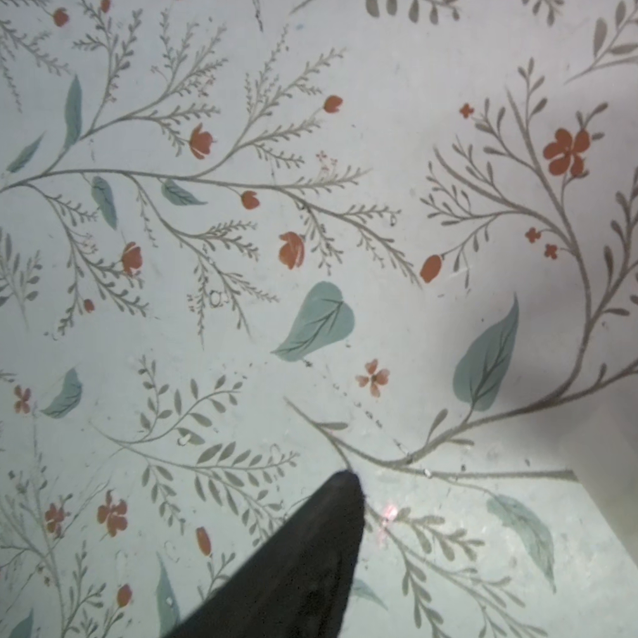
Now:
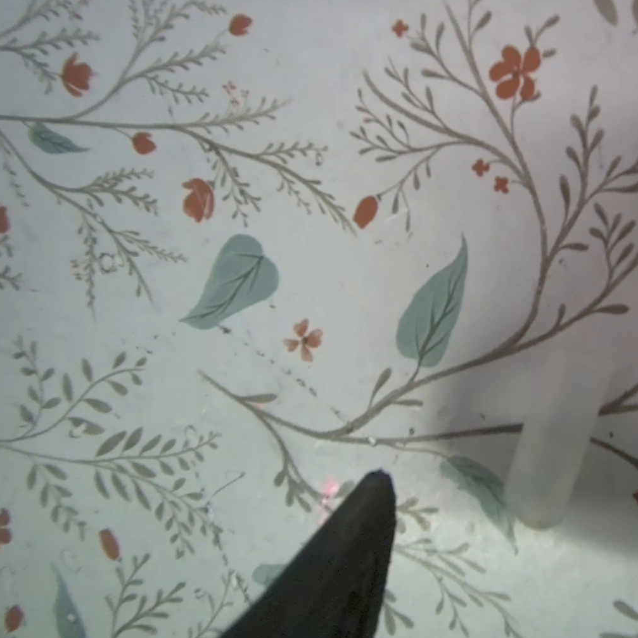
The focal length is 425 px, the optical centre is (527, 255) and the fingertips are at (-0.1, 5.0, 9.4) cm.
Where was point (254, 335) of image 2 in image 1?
[331, 370]
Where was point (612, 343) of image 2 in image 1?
out of view
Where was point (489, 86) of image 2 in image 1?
[543, 163]
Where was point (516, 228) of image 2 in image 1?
[563, 291]
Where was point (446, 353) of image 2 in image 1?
[496, 399]
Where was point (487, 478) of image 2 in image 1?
[529, 519]
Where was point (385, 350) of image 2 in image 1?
[443, 392]
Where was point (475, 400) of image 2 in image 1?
[521, 445]
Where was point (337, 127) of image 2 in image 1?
[409, 194]
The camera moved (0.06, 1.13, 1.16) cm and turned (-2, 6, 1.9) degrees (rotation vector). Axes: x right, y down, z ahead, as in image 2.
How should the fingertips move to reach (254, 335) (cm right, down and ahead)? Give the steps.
Match in image 1: (331, 370)
Lens distortion: small, but non-square pixels can throw off triangulation
Estimated depth ~ 12.0 cm
Right of the camera ~ -7.7 cm
Down from the camera ~ 2.1 cm
From the fingertips = (right, down, depth) - fingertips = (-7.7, 2.1, 12.0) - (-0.1, 5.0, 9.4) = (-7.6, -2.9, 2.6) cm
Between the fingers? no
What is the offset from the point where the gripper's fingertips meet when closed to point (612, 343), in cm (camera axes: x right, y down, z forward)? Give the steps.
Match in image 1: out of view, so can't triangulate
Estimated depth ~ 10.2 cm
Right of the camera = (x - centre x) * depth / focal length = (612 - 527) * 10.2 / 425 = 2.0 cm
Down from the camera = (y - centre y) * depth / focal length = (343 - 255) * 10.2 / 425 = 2.1 cm
From the fingertips = (right, down, depth) - fingertips = (2.0, 2.1, 10.2) - (-0.1, 5.0, 9.4) = (2.1, -2.9, 0.8) cm
Between the fingers? no
